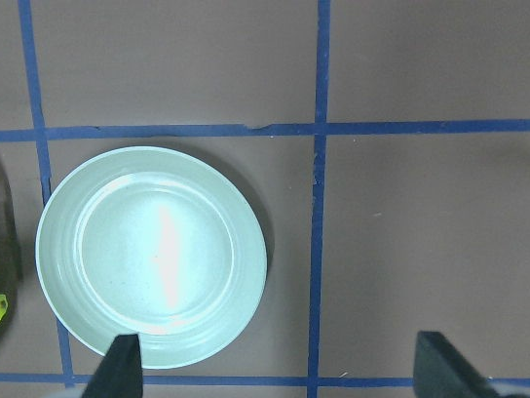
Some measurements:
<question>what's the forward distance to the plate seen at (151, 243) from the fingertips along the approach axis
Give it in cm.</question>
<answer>24.6</answer>
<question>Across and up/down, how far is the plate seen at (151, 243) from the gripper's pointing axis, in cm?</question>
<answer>left: 10.0 and down: 2.2</answer>
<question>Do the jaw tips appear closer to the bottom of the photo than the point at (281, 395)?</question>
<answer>no</answer>
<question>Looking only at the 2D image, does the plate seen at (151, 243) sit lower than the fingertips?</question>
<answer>no</answer>
